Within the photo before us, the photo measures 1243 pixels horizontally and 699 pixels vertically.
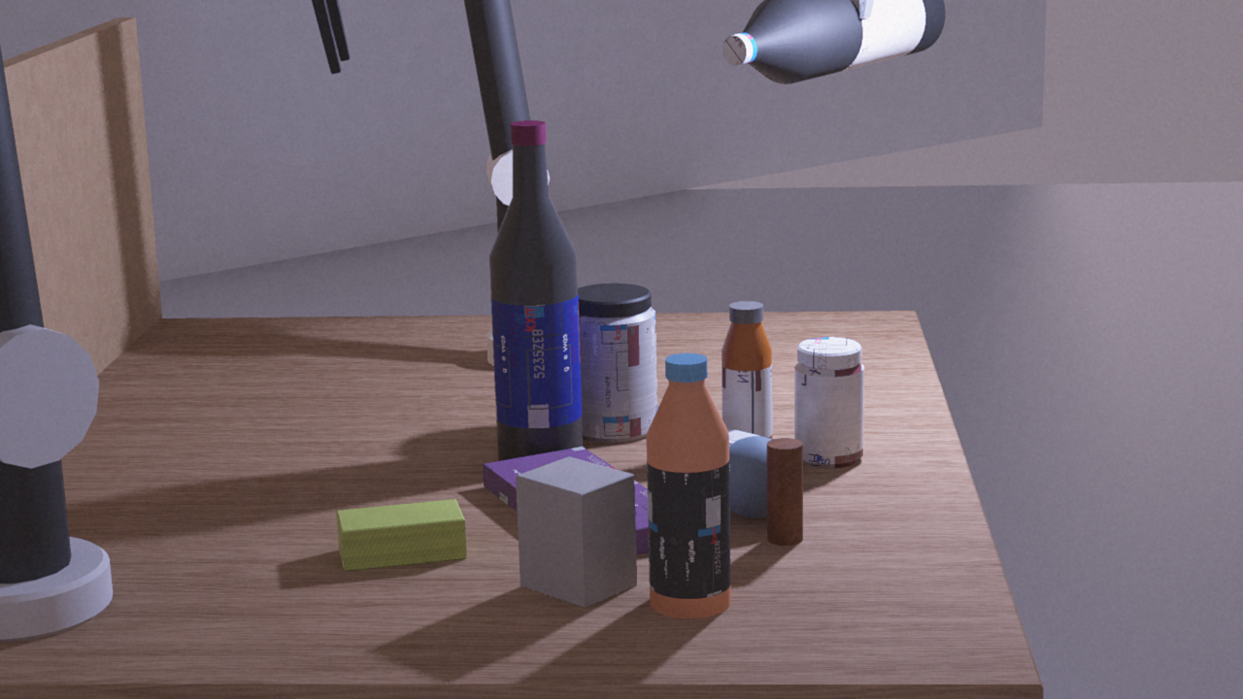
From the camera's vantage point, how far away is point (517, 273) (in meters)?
1.73

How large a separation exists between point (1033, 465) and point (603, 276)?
1.72m

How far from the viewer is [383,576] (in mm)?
1546

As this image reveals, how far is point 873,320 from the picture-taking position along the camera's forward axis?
2240mm

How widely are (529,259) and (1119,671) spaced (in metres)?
1.40

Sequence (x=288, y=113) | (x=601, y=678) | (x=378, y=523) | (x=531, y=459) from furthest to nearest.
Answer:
(x=288, y=113)
(x=531, y=459)
(x=378, y=523)
(x=601, y=678)

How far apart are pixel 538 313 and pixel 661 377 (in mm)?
337

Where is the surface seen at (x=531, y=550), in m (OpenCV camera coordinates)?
(-0.067, 0.149, 1.501)

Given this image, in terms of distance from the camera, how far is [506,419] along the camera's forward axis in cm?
177.2

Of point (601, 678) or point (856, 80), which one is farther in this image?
point (856, 80)

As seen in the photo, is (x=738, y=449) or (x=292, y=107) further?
(x=292, y=107)

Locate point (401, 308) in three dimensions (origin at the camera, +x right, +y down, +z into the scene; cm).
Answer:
(-52.5, -9.9, 484.2)

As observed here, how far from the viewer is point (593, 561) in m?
1.47

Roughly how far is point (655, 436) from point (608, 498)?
2.86 inches

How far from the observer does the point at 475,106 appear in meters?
5.65

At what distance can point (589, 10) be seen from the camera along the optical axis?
5.83m

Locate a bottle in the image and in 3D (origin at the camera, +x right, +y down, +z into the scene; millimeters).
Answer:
(831, 36), at (207, -309, 2000)

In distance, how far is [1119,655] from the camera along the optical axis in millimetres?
2832
